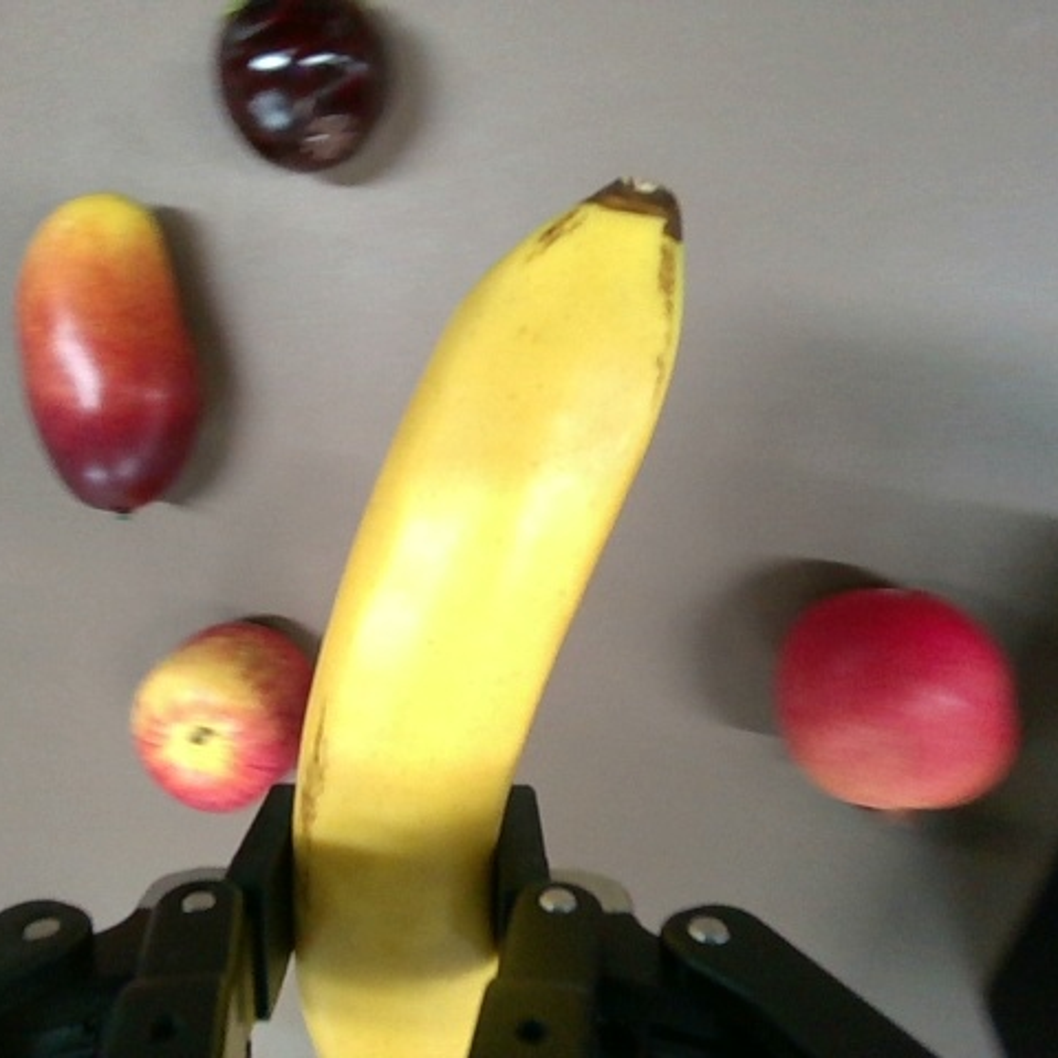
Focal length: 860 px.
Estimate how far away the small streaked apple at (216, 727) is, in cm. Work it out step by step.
True size ~ 7.8 cm
Opposite edges: (203, 810), (233, 621)
Apparent size = sqrt((233 - 203)**2 + (810 - 621)**2) = 191 px
Distance from the camera = focal length * true size / apparent size = 860 * 7.8 / 191 = 35.1 cm
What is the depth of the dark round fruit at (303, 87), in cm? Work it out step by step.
True size ~ 5.6 cm
Opposite edges: (219, 87), (384, 87)
Apparent size = 384 - 219 = 165 px
Distance from the camera = focal length * true size / apparent size = 860 * 5.6 / 165 = 29.2 cm
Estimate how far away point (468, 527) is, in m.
0.123
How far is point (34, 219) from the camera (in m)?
0.358
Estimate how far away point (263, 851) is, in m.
0.135
